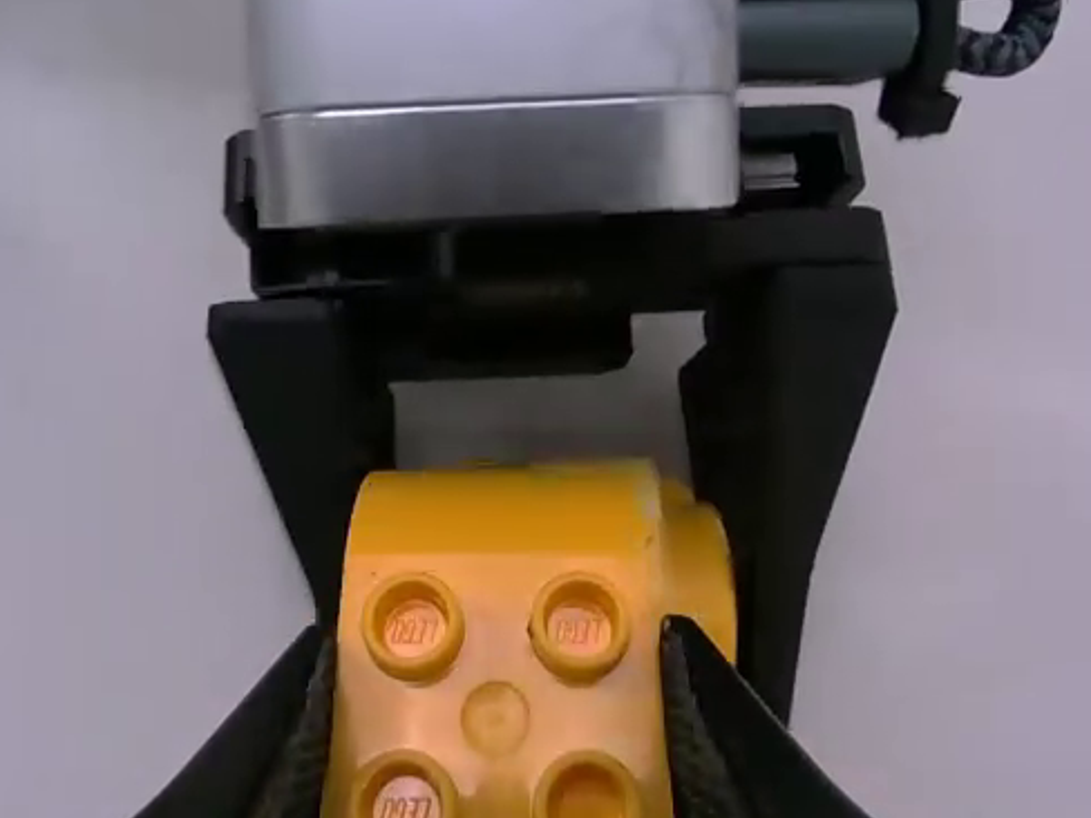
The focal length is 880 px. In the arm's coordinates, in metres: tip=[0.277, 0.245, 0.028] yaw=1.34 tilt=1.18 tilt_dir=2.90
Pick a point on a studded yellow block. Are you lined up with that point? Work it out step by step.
Studded yellow block: pixel (499, 716)
Going straight down, the gripper lands at: (503, 671)
Offset right in the picture ≈ -0.001 m
Offset up in the picture ≈ -0.008 m
Picture right, in the arm's axes = (cos(yaw), sin(yaw)) = (cos(1.34), sin(1.34)) = (0.229, 0.973)
Picture up, in the arm's axes = (-sin(yaw), cos(yaw)) = (-0.973, 0.229)
Move = offset right × picture right + offset up × picture up = -0.001 × (0.229, 0.973) + (-0.008) × (-0.973, 0.229) = (0.008, -0.003) m
Target = tip + move = (0.277, 0.245) + (0.008, -0.003) = (0.285, 0.242) m
Distance to move = √(0.008² + (-0.003)²) = 0.009 m
Lined up (within 0.02 m)? 0.009 < 0.02, so yes
